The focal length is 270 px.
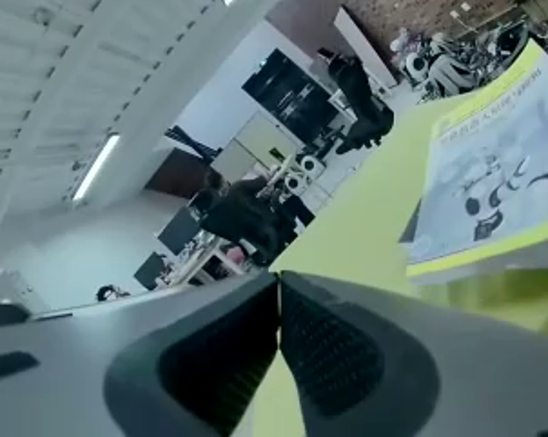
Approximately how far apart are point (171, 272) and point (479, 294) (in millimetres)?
3545

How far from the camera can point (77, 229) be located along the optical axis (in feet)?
12.771

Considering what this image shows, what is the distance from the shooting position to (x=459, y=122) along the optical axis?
0.320 meters

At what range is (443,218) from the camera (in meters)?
0.259

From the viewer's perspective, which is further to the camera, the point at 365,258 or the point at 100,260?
the point at 100,260

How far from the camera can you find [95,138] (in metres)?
3.529

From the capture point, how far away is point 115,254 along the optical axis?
416.5 centimetres

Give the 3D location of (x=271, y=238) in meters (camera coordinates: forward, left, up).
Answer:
(2.311, 0.023, -0.166)

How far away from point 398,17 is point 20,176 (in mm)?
5396

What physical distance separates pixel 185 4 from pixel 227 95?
11.546 ft

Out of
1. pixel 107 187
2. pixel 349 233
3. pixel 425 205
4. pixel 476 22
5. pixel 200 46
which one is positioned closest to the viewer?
pixel 425 205

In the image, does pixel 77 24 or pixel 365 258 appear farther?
pixel 77 24

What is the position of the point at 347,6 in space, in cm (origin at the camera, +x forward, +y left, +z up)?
(379.0, -133.4, 364.7)

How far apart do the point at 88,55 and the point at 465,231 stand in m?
2.909

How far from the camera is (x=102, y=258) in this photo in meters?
3.922

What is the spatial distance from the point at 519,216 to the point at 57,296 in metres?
4.030

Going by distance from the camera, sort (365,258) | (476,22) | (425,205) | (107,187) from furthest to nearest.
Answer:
(107,187)
(476,22)
(365,258)
(425,205)

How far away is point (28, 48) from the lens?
148.7 cm

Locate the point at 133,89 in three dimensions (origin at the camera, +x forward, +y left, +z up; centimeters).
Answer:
(333.2, 201.8, 173.0)

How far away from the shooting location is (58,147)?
116.39 inches

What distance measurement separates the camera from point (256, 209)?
2356mm

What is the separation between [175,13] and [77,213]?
3549 millimetres

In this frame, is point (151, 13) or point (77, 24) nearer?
point (77, 24)
